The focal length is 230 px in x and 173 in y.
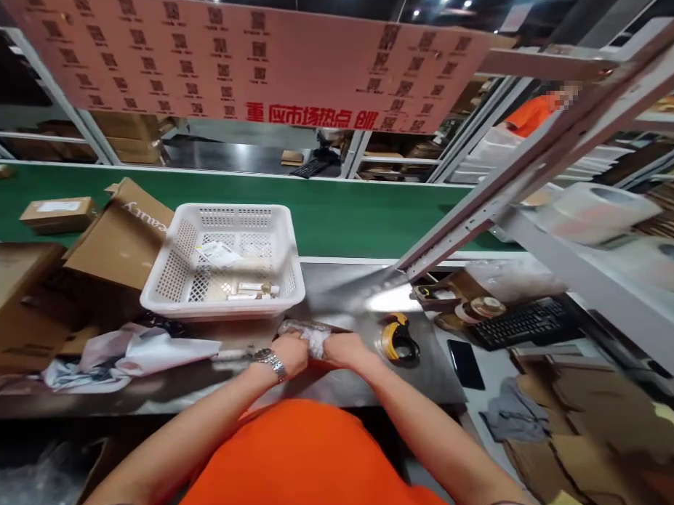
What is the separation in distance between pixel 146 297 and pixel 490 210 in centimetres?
83.3

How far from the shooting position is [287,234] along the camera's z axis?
59.4cm

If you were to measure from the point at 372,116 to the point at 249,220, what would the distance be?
45.9 cm

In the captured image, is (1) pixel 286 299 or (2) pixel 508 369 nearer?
(1) pixel 286 299

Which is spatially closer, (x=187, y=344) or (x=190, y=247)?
(x=187, y=344)

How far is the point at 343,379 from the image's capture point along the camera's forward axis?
0.63 meters

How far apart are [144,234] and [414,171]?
1.78 m

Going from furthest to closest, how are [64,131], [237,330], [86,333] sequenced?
[64,131] > [237,330] > [86,333]

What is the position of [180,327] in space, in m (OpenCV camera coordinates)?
(-0.371, 0.236, 0.484)

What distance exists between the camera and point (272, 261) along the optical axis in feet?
2.12

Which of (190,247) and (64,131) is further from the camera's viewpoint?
(64,131)

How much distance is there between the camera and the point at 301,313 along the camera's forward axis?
74.8 centimetres

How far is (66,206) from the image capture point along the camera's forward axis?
2.508ft

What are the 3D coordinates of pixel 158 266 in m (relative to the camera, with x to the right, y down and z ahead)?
(-0.384, 0.041, 0.429)

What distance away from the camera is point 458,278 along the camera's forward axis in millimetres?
989

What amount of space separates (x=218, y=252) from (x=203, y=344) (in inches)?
12.35

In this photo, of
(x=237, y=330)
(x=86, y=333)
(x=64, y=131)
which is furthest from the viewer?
(x=64, y=131)

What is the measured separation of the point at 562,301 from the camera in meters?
1.24

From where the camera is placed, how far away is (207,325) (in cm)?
76.0

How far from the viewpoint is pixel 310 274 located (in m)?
0.85

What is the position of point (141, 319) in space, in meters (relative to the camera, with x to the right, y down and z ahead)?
(-0.430, 0.198, 0.433)

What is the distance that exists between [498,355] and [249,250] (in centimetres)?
97.4

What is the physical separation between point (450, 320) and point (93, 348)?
1.06m
